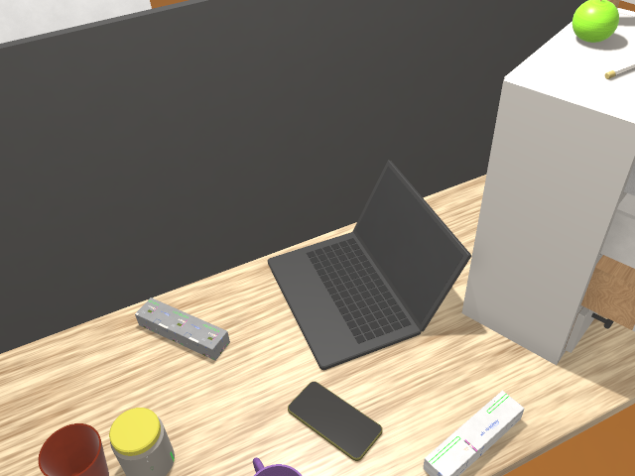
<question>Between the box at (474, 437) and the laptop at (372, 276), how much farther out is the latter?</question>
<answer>0.293 meters.</answer>
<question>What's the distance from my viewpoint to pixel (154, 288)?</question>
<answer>1.543 meters.</answer>
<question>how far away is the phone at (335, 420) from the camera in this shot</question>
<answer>1.047 meters.</answer>
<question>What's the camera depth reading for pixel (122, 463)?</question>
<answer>0.945 meters.</answer>
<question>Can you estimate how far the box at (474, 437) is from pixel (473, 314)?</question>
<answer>0.272 meters.</answer>
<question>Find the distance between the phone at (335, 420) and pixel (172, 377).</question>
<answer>0.313 meters.</answer>
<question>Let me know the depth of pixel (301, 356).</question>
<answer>1.156 meters.</answer>
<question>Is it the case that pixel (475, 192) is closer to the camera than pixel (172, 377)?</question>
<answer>No.</answer>
